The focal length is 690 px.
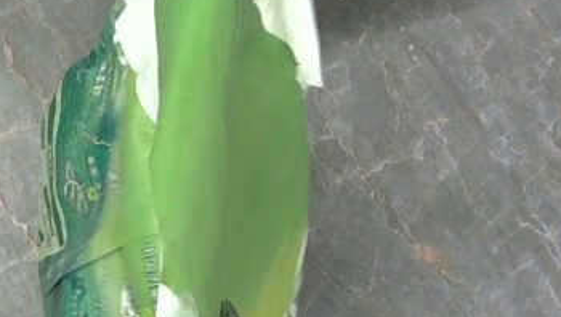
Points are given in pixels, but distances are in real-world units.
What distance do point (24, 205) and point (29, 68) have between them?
8.0 cm

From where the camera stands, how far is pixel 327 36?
45.1cm

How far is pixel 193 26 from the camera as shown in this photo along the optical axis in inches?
4.18

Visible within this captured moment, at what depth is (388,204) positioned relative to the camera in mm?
435

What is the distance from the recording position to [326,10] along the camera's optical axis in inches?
17.93

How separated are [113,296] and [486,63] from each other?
369 mm

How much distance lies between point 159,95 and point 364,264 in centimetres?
33.4

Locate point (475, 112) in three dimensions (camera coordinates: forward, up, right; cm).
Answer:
(47.1, 2.8, 12.6)

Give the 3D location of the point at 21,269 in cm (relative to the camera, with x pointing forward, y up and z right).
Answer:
(35.9, -6.0, -14.1)

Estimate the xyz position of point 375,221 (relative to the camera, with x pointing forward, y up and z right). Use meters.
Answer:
(0.430, -0.040, 0.057)

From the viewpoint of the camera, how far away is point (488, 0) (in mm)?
496

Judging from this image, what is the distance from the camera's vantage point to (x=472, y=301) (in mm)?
436

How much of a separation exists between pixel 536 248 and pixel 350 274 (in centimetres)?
13.1

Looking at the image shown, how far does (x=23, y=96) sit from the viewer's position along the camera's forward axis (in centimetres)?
38.3

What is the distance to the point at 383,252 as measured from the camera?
426mm

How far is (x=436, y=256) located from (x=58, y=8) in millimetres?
273

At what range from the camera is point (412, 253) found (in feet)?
1.417

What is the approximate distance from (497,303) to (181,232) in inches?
15.25
